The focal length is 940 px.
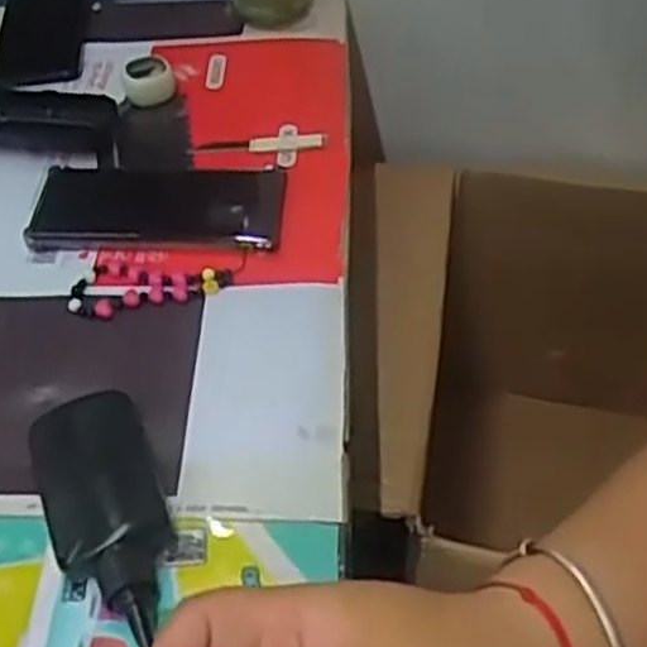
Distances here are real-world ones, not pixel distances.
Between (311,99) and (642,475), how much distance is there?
38.8 centimetres

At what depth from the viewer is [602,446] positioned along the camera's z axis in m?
1.054

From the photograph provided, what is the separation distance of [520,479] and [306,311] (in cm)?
58.1

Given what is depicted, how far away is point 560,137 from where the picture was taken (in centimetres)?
93.6

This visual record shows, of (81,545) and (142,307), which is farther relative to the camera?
(142,307)

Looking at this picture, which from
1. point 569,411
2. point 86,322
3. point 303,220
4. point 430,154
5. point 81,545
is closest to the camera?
point 81,545

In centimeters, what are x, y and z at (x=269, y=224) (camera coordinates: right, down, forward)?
(-3.5, -6.4, 60.8)

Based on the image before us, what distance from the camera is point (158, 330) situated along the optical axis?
549 millimetres

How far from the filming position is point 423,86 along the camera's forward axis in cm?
82.4

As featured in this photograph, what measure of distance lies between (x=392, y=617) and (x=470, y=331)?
66.8cm

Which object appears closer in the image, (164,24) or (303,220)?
(303,220)

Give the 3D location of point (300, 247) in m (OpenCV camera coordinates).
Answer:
(-0.015, -0.049, 0.602)

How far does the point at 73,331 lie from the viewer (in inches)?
21.73

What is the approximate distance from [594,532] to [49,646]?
0.246 m

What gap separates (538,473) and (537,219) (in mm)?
333

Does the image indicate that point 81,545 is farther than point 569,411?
No

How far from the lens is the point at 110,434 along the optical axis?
0.495 m

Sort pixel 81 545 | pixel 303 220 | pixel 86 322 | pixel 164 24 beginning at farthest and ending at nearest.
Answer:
pixel 164 24 → pixel 303 220 → pixel 86 322 → pixel 81 545

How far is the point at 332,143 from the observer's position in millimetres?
670

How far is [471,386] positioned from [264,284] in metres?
0.494

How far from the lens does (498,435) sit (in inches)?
41.43

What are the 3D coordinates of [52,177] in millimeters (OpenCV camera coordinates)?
(-188, -101, 640)

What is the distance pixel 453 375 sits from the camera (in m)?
1.018
